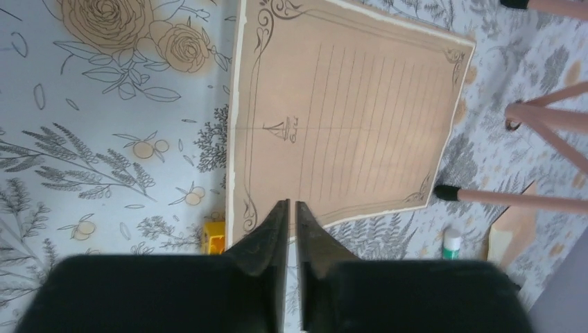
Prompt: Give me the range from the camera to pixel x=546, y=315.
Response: roughly 71.9 cm

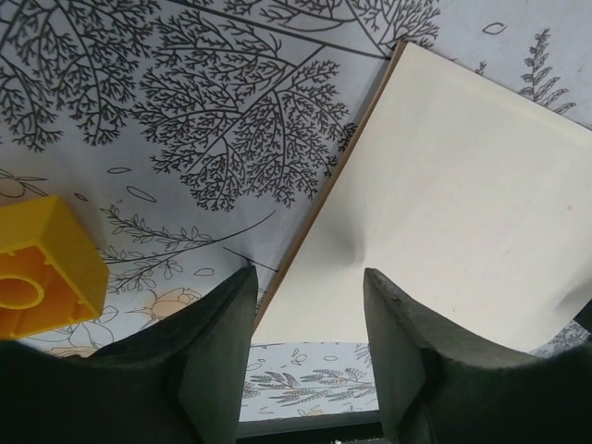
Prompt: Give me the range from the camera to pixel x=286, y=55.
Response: roughly 10.3 cm

